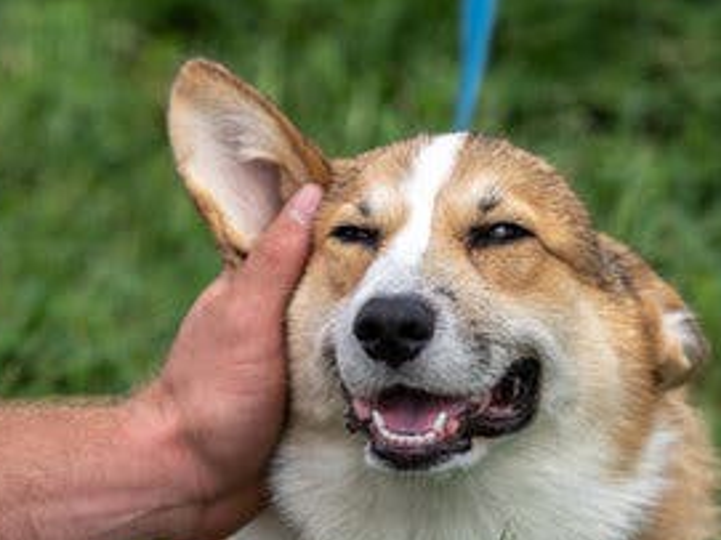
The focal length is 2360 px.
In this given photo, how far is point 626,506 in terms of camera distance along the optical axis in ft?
9.73

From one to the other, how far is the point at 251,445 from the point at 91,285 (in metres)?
1.77

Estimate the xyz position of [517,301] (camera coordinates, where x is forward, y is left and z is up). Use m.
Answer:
(2.93, -0.19, -0.04)

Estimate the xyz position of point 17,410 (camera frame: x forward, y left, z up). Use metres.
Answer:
(2.83, 0.41, -0.17)

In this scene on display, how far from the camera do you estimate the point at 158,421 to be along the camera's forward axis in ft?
9.18

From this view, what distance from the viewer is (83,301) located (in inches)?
176

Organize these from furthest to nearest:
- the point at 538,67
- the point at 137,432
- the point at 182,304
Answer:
1. the point at 538,67
2. the point at 182,304
3. the point at 137,432

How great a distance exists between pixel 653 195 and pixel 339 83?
93cm

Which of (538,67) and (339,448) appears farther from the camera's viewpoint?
(538,67)

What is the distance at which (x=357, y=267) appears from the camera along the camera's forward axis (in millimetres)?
2919

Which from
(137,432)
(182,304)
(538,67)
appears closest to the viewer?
(137,432)

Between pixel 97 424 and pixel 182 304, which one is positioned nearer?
pixel 97 424

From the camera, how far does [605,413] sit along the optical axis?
2.98 m

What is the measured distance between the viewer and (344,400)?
2.86 meters

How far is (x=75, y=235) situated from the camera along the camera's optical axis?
485 cm

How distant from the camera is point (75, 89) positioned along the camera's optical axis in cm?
535

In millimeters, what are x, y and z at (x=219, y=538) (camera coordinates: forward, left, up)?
(2927, 174, -331)

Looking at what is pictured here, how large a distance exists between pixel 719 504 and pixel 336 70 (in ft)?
7.32

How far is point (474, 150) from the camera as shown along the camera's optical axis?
310 cm

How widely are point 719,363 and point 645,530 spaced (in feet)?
4.67

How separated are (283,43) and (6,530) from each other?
3.08 meters

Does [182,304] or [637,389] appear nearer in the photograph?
[637,389]

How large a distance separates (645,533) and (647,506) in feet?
0.12
